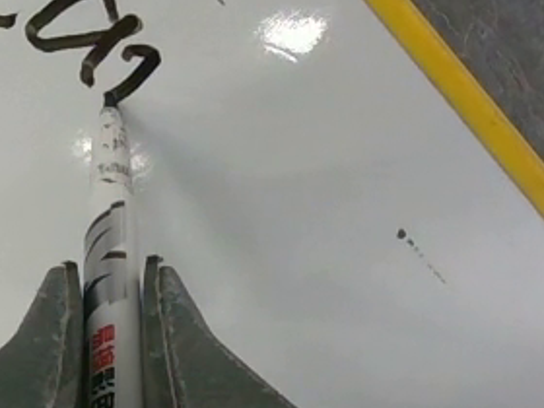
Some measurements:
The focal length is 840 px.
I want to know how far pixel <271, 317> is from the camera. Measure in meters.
about 0.199 m
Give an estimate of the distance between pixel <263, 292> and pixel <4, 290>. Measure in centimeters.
about 7.0 cm
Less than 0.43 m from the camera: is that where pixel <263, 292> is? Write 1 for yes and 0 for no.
1
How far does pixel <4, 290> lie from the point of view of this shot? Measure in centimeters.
about 21.4 cm
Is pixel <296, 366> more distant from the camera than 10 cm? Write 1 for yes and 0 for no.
1
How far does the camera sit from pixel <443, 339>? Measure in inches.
about 7.5 in
